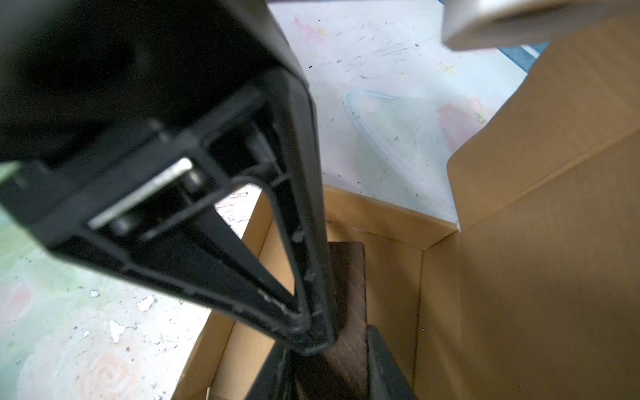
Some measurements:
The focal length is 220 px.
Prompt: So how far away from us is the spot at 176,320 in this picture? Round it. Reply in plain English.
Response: It's 7 inches away.

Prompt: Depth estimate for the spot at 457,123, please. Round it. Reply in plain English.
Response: Approximately 12 inches.

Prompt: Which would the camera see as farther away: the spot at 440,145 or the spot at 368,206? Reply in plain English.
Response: The more distant is the spot at 440,145.

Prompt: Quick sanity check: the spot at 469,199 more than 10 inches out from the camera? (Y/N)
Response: N

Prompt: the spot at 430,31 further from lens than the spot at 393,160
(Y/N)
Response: Y

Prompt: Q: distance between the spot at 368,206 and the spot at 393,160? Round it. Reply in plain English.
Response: Roughly 4 inches in a straight line.

